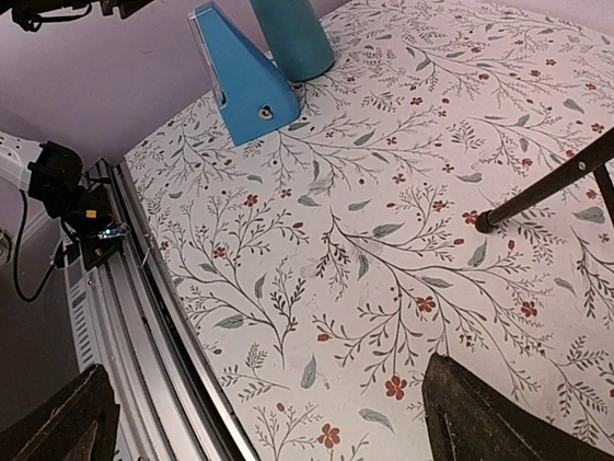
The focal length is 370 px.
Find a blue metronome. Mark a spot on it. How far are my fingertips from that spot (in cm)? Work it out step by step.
Where the fingertips would meet: at (270, 386), depth ≈ 9.3 cm
Blue metronome: at (257, 102), depth ≈ 50.9 cm
Ahead = object depth − fingertip depth = 50.9 − 9.3 = 41.6 cm
Right of the fingertips ≈ -1.3 cm
Down from the fingertips ≈ -18.2 cm
Distance = √(ahead² + right² + down²) = √(41.6² + (-1.3)² + (-18.2)²) = 45.4 cm
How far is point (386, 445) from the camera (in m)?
0.220
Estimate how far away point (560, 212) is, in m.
0.268
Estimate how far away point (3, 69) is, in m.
0.558
